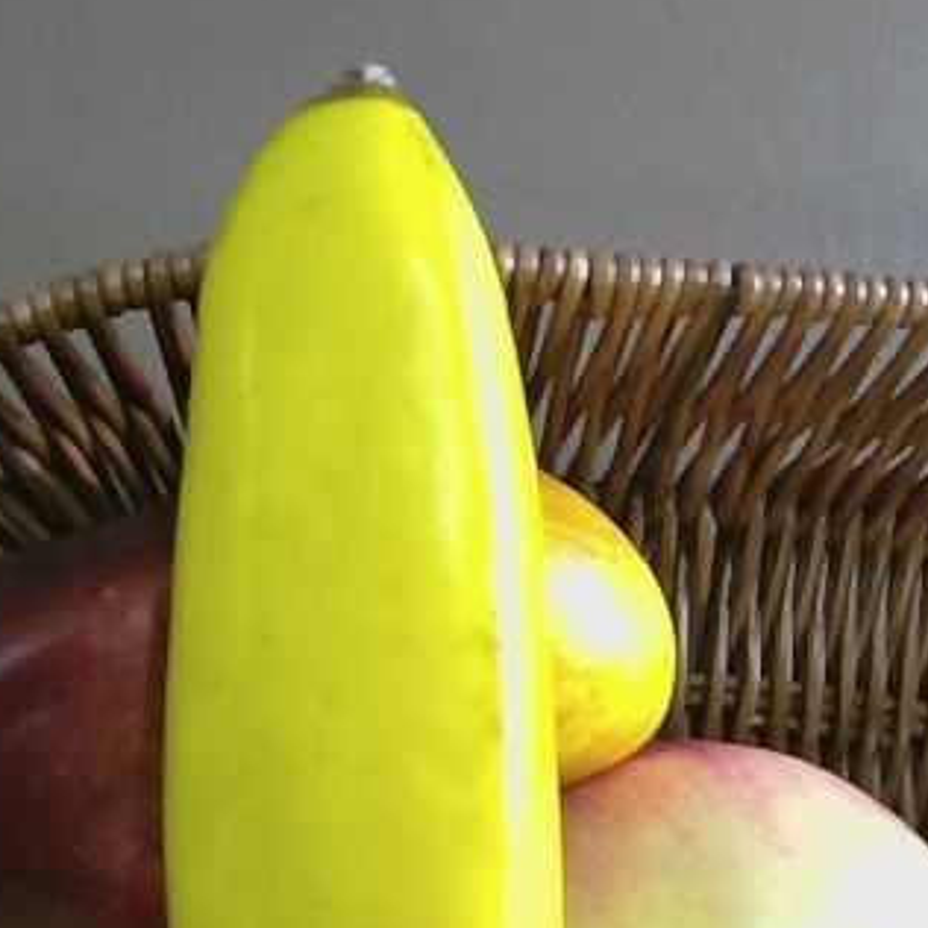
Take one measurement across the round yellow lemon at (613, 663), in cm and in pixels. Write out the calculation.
Actual span ≈ 3.4 cm
Endpoints: (602, 511), (621, 760)
Span in pixels = √((621 − 602)² + (760 − 511)²) = 250 px
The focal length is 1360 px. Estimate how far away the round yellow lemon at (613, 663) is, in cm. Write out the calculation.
Depth = focal length × actual span / span in pixels = 1360 × 3.4 / 250 = 18.5 cm
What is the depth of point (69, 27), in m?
0.224
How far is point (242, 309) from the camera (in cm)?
14.7
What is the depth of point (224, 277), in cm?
15.1
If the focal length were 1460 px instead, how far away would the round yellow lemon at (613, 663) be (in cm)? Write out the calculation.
Depth = focal length × actual span / span in pixels = 1460 × 3.4 / 250 = 19.9 cm
